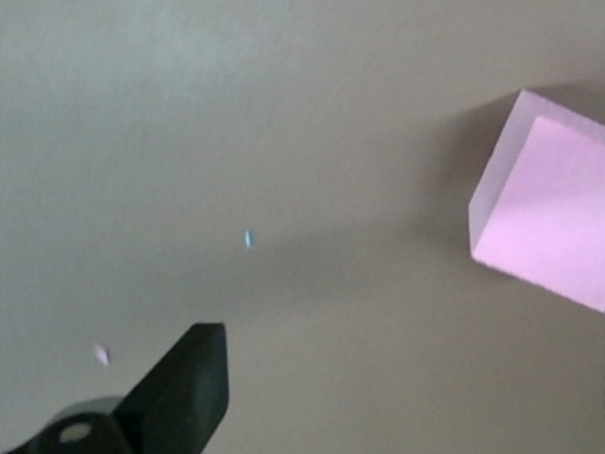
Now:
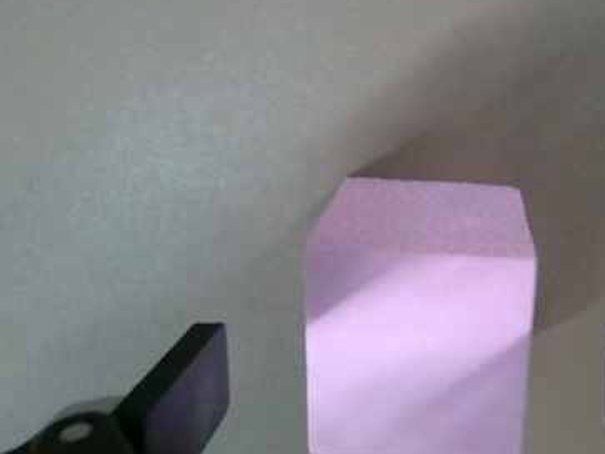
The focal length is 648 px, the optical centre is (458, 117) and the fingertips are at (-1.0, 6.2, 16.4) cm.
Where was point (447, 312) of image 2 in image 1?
out of view
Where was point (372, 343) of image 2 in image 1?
[547, 196]
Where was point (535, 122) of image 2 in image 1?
out of view
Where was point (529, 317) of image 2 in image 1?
out of view
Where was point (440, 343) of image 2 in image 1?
[591, 212]
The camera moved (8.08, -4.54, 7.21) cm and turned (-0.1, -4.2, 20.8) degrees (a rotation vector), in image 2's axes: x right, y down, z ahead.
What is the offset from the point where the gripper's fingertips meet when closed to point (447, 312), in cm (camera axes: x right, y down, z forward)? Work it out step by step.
In image 1: out of view, so can't triangulate
Estimated depth ≈ 16.3 cm
Right of the camera = (x - centre x) · depth / focal length = (447 - 458) · 16.3 / 648 = -0.3 cm
Down from the camera = (y - centre y) · depth / focal length = (312 - 117) · 16.3 / 648 = 4.9 cm
Offset = (right, down, depth) - fingertips = (-0.3, 4.9, 16.3) - (-1.0, 6.2, 16.4) = (0.7, -1.3, -0.1) cm
Is that point where the fingertips would close? maybe
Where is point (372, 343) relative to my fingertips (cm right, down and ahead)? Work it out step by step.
In image 1: (547, 196)
Lens distortion: small
With the camera's turn undone = (547, 196) rotated by (0.1, 4.2, -20.8) degrees = (617, 150)
Shift in x = 617 - 372 = 245 px
Pixels from centre = 617 - 458 = 159 px
Depth = (focal length · move right - pixels from centre · move ahead) / shift = (648 · 8.08 - 159 · 7.21) / 245 = (5235.84 - 1146.39) / 245 = 4089.45 / 245 = 16.7 cm
Right of the camera = (x - centre x) · depth / focal length = (372 - 458) · 16.7 / 648 = -2.2 cm
Down from the camera = (y - centre y) · depth / focal length = (343 - 117) · 16.7 / 648 = 5.8 cm
Offset = (right, down, depth) - fingertips = (-2.2, 5.8, 16.7) - (-1.0, 6.2, 16.4) = (-1.2, -0.4, 0.3) cm
Is that point where the fingertips would close? yes
